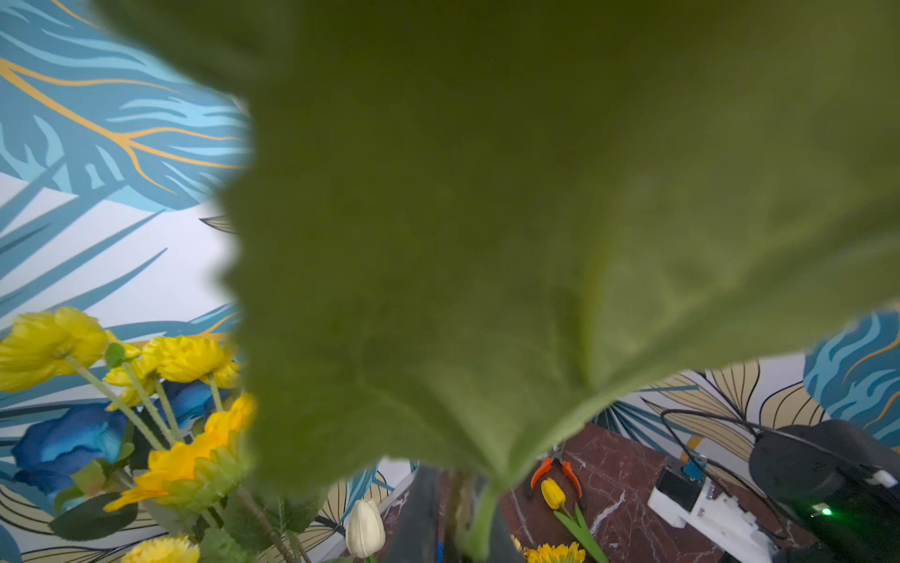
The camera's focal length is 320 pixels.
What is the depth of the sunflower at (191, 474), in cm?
18.3
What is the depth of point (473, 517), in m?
0.072
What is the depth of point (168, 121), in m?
0.393
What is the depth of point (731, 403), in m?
0.575
